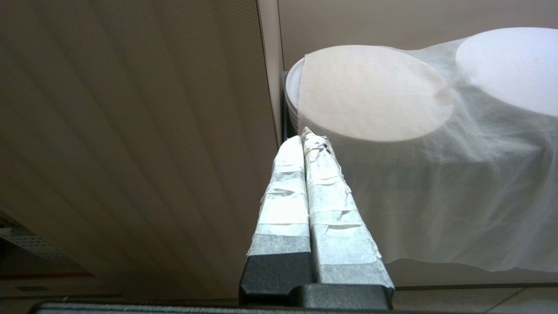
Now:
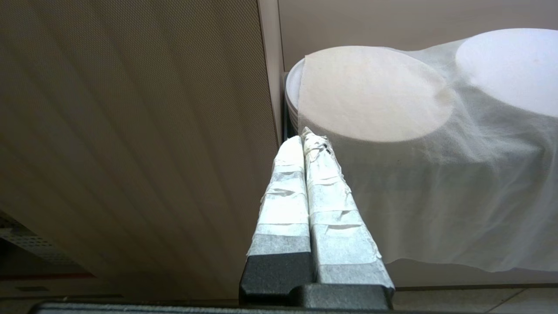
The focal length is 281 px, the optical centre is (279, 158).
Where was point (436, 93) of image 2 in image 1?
[436, 93]
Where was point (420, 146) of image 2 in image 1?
[420, 146]
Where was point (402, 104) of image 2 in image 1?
[402, 103]
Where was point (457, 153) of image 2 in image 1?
[458, 153]
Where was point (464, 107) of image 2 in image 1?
[464, 106]
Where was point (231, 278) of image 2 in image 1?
[231, 278]
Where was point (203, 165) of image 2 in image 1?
[203, 165]
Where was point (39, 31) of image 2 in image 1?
[37, 30]
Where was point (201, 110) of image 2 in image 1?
[201, 109]
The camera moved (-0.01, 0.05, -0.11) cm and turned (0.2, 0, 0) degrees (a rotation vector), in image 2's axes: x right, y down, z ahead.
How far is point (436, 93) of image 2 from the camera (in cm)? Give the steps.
Match in image 1: (436, 93)
Lens distortion: small
With the camera's turn undone = (436, 93) rotated by (-0.2, 0, 0) degrees = (436, 94)
Parallax in y = 94 - 93 = 1 px, too small to triangulate
Depth ≈ 39.0 cm
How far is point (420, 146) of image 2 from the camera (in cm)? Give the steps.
Match in image 1: (420, 146)
Lens distortion: small
With the camera's turn undone = (420, 146) rotated by (-0.2, 0, 0) degrees = (420, 147)
Parallax in y = 147 - 146 = 1 px, too small to triangulate
Depth ≈ 33.7 cm
